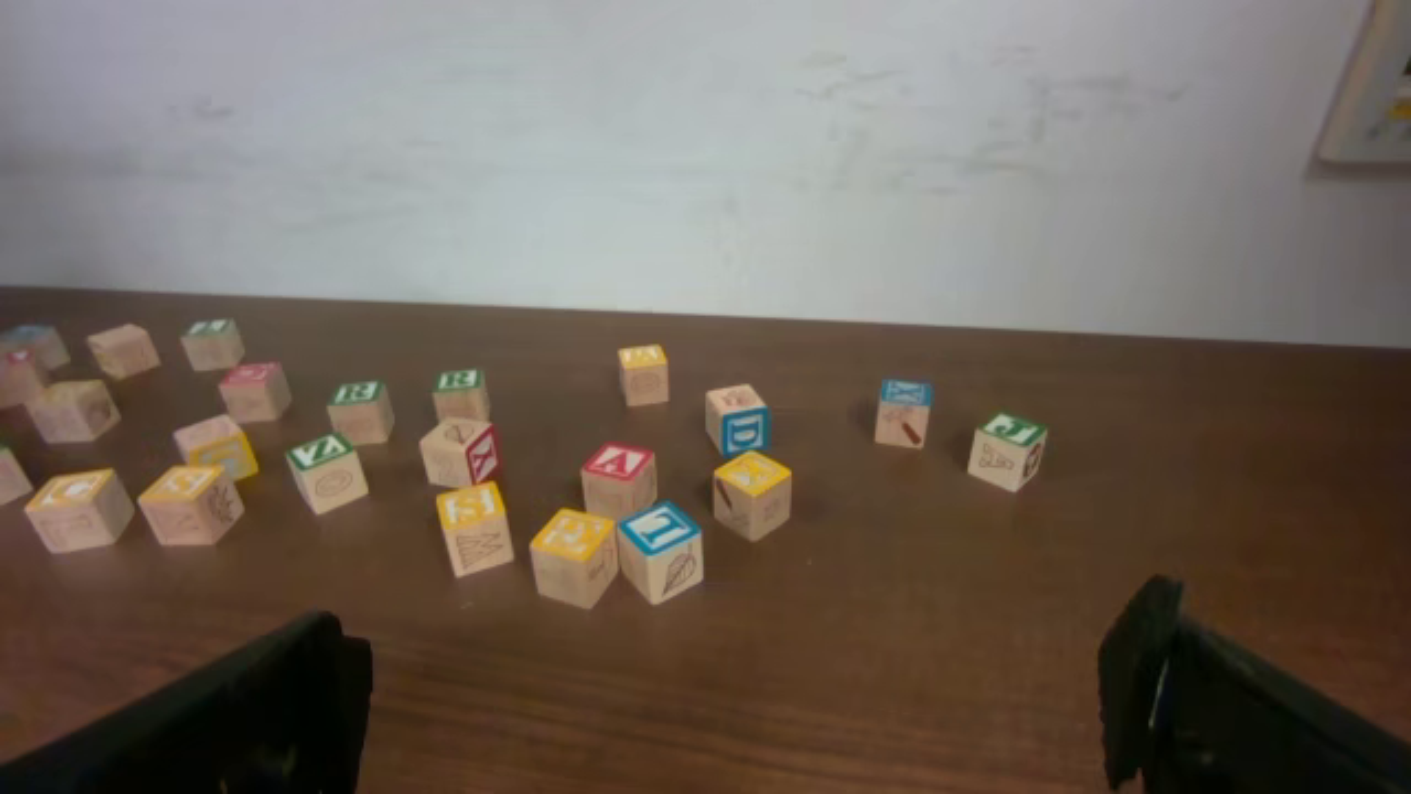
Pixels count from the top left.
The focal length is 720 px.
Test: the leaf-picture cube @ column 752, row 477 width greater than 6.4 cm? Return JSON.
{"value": false}

